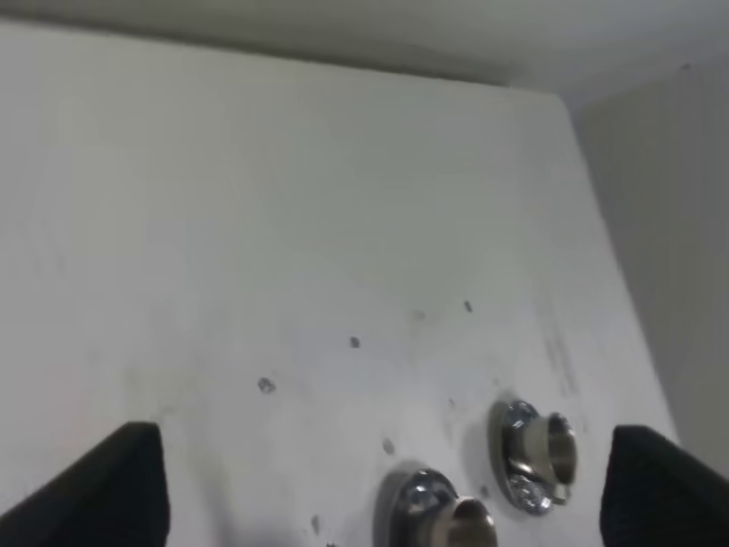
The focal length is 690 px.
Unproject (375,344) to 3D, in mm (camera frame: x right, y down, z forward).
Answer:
(8, 49, 459)

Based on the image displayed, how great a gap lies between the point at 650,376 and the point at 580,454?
0.660 ft

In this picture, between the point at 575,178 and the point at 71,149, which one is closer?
the point at 71,149

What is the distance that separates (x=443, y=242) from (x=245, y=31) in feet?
0.704

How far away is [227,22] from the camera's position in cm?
46.6

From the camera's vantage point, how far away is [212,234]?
0.396 m

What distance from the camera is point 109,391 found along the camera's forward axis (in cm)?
33.0

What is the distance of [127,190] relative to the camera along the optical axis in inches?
14.27

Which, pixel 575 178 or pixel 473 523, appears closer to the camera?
pixel 473 523

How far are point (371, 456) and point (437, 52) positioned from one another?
0.369 meters

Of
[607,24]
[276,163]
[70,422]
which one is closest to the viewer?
[70,422]

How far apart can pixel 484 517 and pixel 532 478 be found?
0.285 ft

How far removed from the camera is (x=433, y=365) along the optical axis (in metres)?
0.492

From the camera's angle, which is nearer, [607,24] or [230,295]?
[230,295]

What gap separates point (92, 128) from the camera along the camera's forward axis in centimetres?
35.6

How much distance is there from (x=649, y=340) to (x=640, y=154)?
0.210m

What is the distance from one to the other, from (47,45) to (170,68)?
7.1 cm

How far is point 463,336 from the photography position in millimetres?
527

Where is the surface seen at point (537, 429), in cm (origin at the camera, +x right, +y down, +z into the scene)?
(12.3, 11.2, 49.5)

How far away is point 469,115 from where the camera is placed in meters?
0.645

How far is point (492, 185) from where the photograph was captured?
2.076ft

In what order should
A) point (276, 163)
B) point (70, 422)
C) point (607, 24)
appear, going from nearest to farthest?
1. point (70, 422)
2. point (276, 163)
3. point (607, 24)

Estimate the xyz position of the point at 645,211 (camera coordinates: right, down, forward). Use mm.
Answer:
(318, -67, 787)
